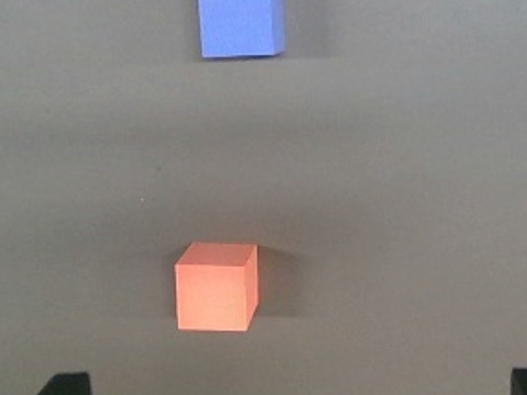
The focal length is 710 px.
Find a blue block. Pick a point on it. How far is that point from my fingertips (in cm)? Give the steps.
Where the fingertips would meet: at (303, 383), depth ~ 16.4 cm
Blue block: at (241, 15), depth ~ 58.1 cm
Ahead = object depth - fingertip depth = 58.1 - 16.4 = 41.7 cm
Right of the fingertips ~ -7.8 cm
Down from the fingertips ~ -14.8 cm
Distance = sqrt(ahead**2 + right**2 + down**2) = sqrt(41.7**2 + (-7.8)**2 + (-14.8)**2) = 44.9 cm
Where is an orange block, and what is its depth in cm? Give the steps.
Location: (217, 276)
Edges: (217, 243), (217, 329)
Span in the image = 329 - 243 = 86 px
Actual span ~ 7.7 cm
Depth = focal length * actual span / span in the image = 710 * 7.7 / 86 = 63.6 cm
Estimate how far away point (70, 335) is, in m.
0.703
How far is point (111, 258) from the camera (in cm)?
68.5
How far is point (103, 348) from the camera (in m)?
0.703
